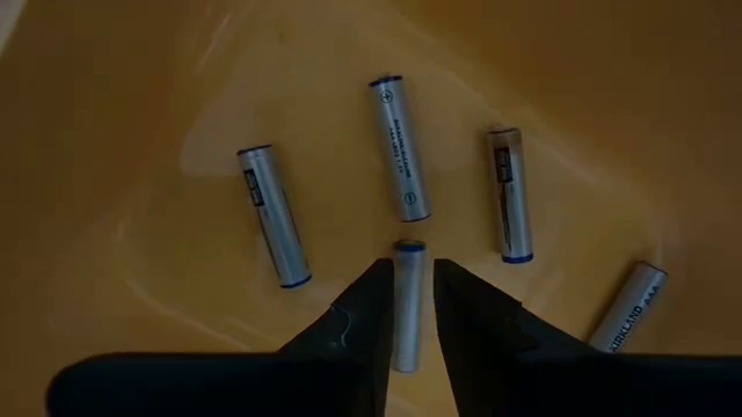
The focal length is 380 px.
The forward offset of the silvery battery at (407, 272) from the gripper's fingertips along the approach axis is 1.5 centimetres.
